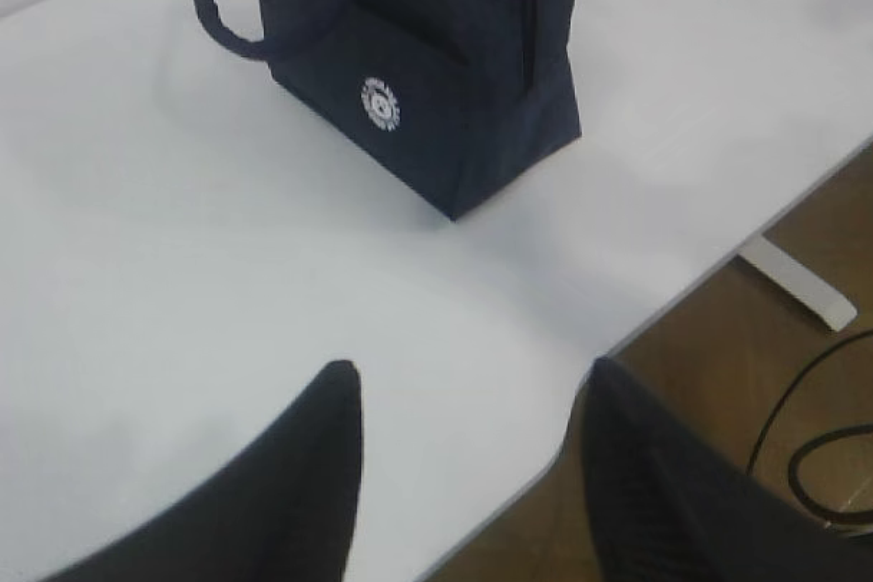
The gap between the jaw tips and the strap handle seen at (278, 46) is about 31.5 cm.
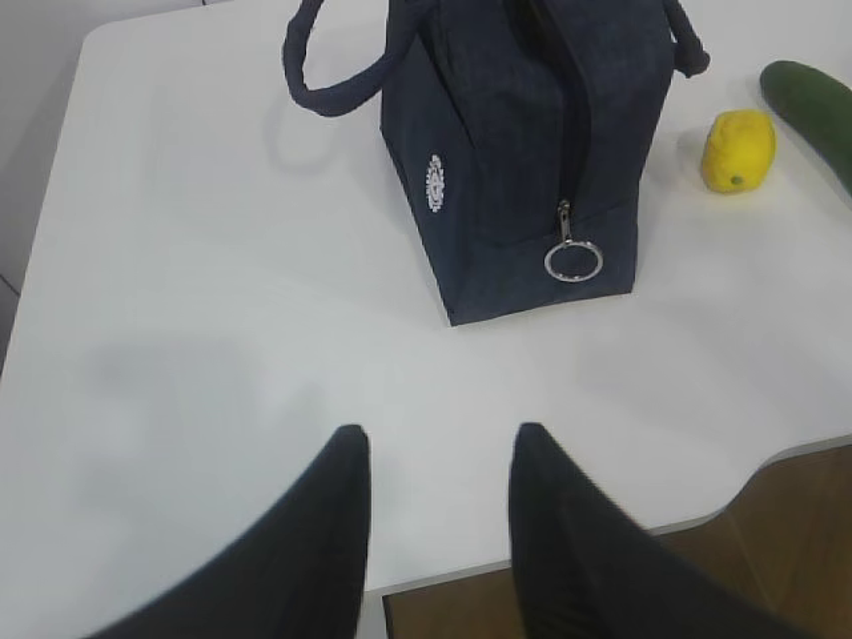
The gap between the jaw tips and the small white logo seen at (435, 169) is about 31.4 cm.
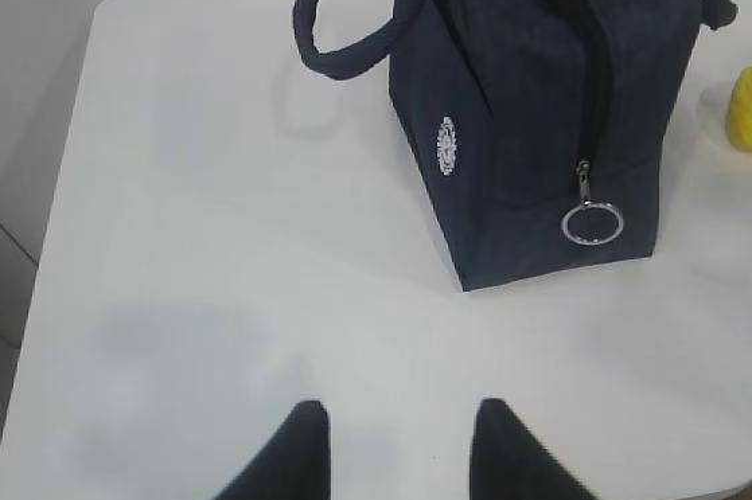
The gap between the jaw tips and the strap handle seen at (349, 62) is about 29.2 cm.
